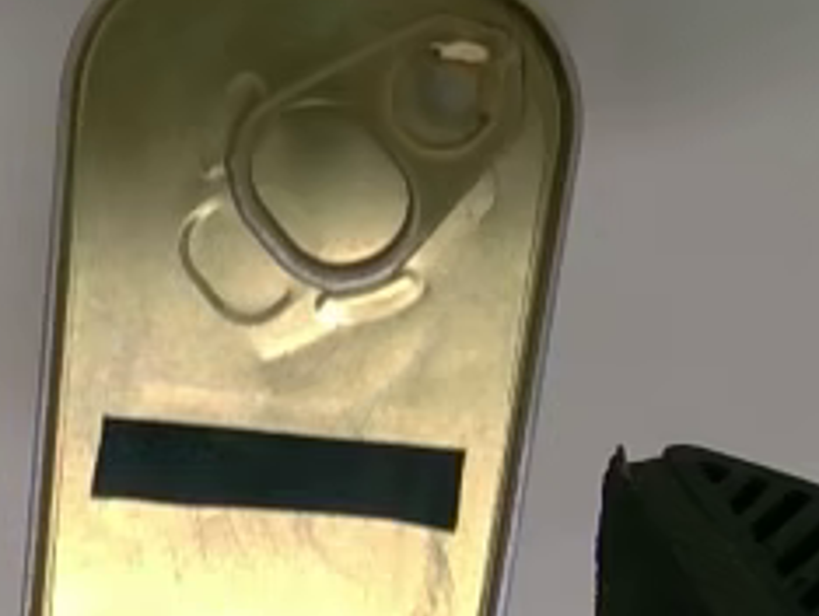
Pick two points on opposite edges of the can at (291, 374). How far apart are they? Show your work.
Physical span: about 5.5 cm
Edge pixels: (52, 348), (528, 401)
Span in pixels = sqrt((528 - 52)^2 + (401 - 348)^2) = 479 px
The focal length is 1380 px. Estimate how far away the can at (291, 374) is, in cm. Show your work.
Distance from the camera = focal length * physical span / span in pixels = 1380 * 5.5 / 479 = 15.8 cm
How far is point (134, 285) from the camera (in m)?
0.16
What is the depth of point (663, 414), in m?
0.20
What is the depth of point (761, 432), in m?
0.20
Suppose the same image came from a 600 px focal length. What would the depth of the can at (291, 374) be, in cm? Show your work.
Distance from the camera = focal length * physical span / span in pixels = 600 * 5.5 / 479 = 6.9 cm
